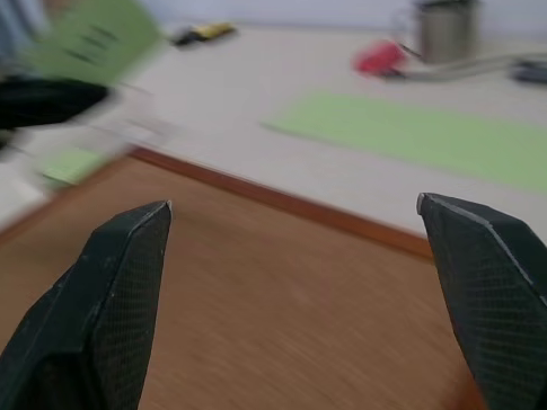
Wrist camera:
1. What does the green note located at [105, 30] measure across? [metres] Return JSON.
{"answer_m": 0.064}
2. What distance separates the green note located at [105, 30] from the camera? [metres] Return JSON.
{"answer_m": 0.262}
